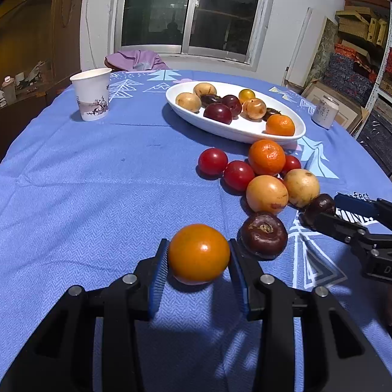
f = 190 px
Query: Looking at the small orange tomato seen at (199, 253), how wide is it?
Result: Just about 3.5 cm.
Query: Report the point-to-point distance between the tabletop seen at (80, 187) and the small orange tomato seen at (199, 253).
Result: approx 14.7 cm
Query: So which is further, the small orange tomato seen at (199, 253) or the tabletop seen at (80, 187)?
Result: The tabletop, it's more distant.
